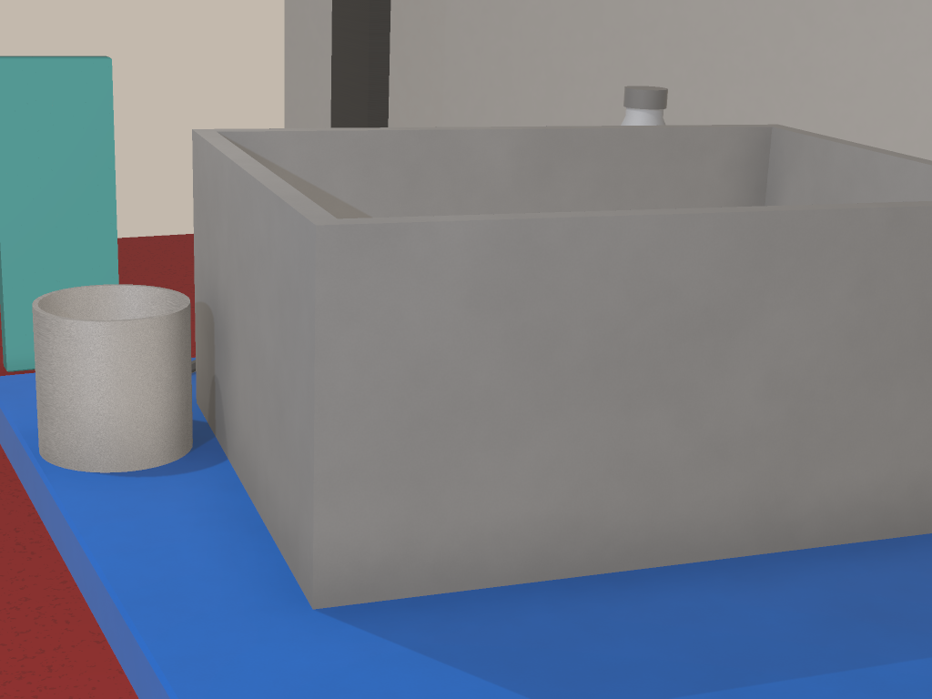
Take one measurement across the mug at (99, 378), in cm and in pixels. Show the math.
Physical span ≈ 8.3 cm
Edges: (35, 382), (191, 374)
Apparent span = √((191 - 35)² + (382 - 374)²) = 156 px
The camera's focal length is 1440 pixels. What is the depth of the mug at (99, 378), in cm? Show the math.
Distance = focal length × physical span / apparent span = 1440 × 8.3 / 156 = 76.6 cm
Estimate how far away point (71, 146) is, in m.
3.62
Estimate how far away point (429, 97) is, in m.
5.63
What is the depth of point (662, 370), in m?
0.66
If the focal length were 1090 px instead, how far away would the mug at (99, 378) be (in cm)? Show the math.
Distance = focal length × physical span / apparent span = 1090 × 8.3 / 156 = 58.0 cm
